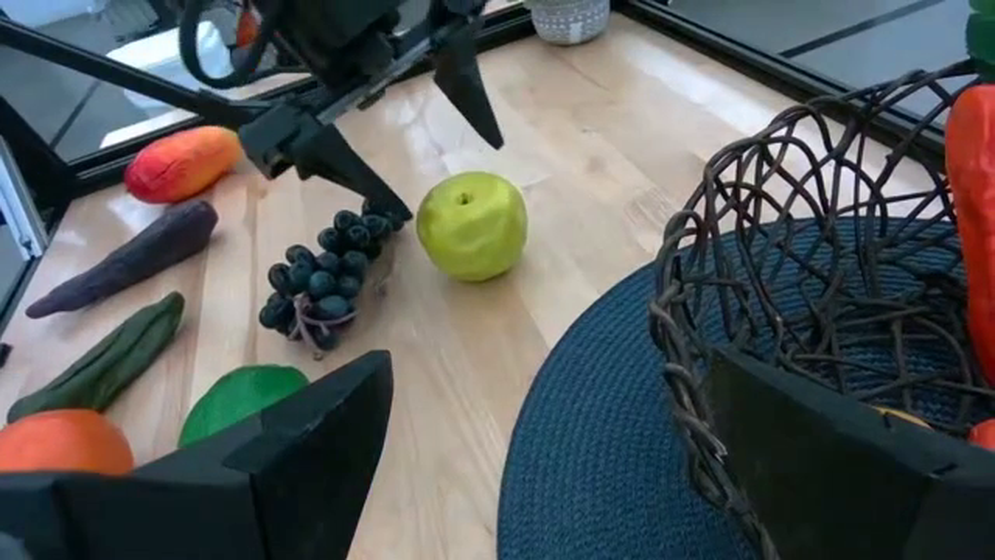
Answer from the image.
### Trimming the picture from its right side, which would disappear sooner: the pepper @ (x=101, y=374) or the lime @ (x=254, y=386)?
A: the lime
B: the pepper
A: the lime

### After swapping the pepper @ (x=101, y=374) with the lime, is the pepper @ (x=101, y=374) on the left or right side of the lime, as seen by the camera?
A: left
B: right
B: right

